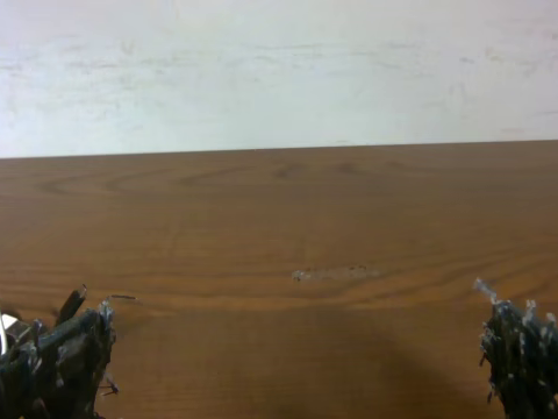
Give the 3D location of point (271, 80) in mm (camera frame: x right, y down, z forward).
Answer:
(-11, -192, 563)

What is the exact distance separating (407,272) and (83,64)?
1.741ft

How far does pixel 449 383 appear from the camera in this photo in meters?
0.258

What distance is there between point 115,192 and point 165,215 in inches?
4.08

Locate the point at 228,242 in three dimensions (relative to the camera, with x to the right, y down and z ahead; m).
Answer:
(-0.054, 0.035, 0.407)

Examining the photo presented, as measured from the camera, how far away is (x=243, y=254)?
38.8 cm

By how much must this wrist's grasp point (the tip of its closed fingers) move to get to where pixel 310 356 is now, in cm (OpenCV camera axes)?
(2.2, 7.5, 18.7)

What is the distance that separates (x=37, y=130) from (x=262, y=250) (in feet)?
1.509

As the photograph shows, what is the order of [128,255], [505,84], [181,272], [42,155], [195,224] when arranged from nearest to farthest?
[181,272], [128,255], [195,224], [505,84], [42,155]

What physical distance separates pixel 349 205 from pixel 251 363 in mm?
240

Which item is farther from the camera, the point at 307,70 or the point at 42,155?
the point at 42,155

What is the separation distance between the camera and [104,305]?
33.2 centimetres

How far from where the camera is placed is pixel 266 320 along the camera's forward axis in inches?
12.32

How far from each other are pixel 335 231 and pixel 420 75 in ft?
0.997

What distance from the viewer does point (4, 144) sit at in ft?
2.040

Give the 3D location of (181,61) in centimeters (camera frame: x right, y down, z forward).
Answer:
(-14.1, -21.6, 55.0)

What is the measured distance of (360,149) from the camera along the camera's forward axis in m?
0.603

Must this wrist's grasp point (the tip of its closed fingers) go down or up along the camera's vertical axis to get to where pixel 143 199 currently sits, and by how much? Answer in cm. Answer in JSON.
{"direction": "up", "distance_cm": 4.7}

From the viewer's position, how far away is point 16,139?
24.28 inches

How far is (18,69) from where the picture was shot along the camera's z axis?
560 mm

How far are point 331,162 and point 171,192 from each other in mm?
235

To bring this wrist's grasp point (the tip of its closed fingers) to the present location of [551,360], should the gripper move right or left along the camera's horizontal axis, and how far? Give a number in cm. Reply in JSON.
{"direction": "right", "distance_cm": 5.2}

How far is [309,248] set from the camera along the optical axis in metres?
0.393

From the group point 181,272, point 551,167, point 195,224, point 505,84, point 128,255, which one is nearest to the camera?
point 181,272

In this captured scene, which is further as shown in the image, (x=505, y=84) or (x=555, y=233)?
(x=505, y=84)

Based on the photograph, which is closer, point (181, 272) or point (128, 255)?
point (181, 272)

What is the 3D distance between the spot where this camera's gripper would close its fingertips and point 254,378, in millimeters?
195
